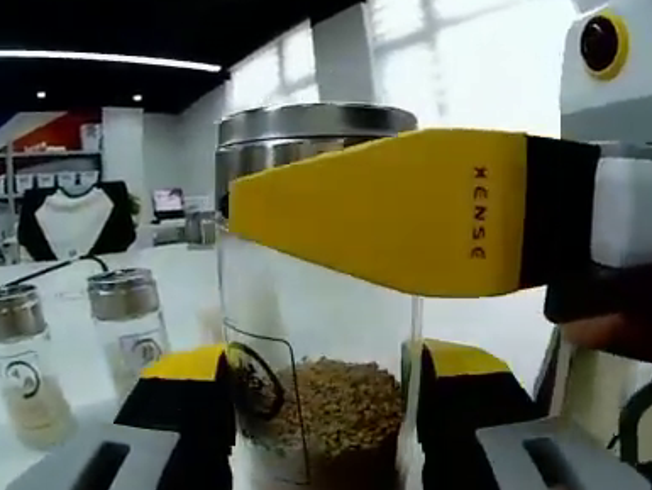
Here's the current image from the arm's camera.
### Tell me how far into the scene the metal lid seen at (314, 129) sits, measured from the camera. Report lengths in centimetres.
6.7 cm

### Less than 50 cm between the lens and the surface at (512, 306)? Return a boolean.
True

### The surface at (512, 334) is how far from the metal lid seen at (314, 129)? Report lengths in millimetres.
251 mm

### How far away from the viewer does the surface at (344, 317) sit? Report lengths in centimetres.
7.7 cm

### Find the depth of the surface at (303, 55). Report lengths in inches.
123.3 in

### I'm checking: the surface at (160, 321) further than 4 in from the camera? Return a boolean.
True

